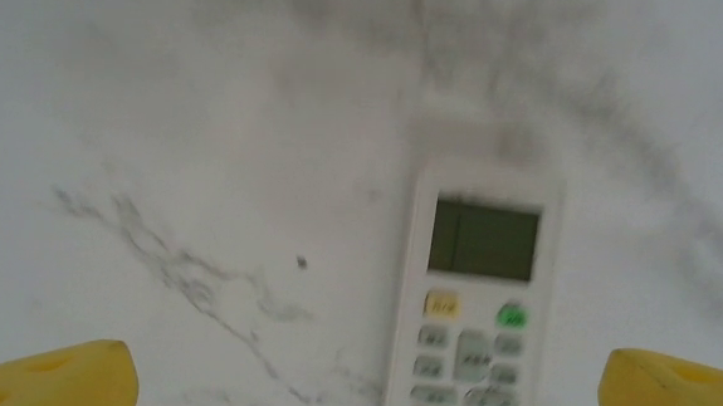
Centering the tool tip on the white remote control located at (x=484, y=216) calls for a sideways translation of 0.04 metres right.
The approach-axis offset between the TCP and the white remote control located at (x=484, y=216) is 0.08 metres.
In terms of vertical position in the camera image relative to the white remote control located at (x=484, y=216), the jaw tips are further down.
